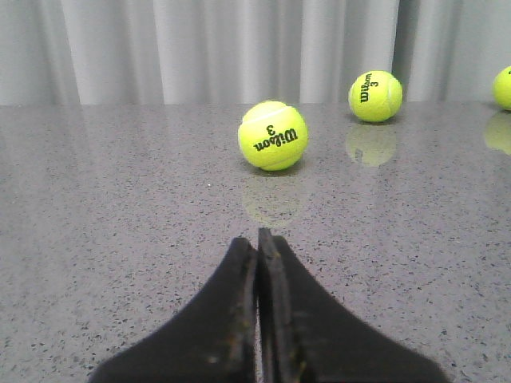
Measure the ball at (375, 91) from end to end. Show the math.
True span: about 6.5 cm
Edges: (375, 70), (375, 121)
Apparent span = 121 - 70 = 51 px
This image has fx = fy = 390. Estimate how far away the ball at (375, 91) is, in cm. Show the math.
Distance = focal length * true span / apparent span = 390 * 6.5 / 51 = 49.7 cm
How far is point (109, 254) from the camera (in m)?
0.263
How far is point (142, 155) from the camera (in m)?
0.439
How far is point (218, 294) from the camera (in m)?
0.079
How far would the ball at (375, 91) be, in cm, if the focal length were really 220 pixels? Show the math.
Distance = focal length * true span / apparent span = 220 * 6.5 / 51 = 28.0 cm
